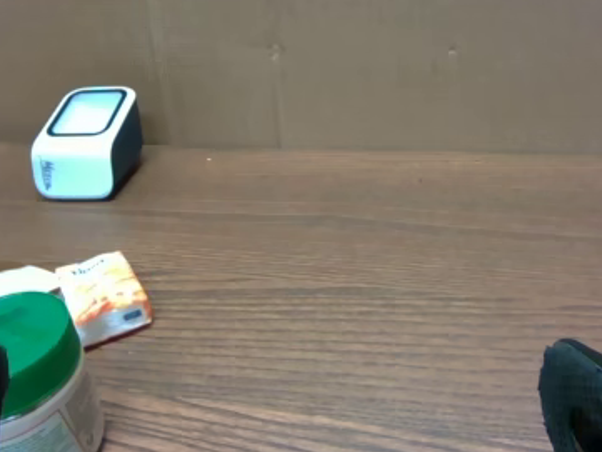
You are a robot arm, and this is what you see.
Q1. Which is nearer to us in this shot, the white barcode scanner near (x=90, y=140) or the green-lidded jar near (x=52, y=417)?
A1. green-lidded jar

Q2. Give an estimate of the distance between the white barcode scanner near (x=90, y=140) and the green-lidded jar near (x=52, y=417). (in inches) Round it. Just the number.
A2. 13

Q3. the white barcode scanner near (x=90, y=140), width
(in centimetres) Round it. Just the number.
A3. 11

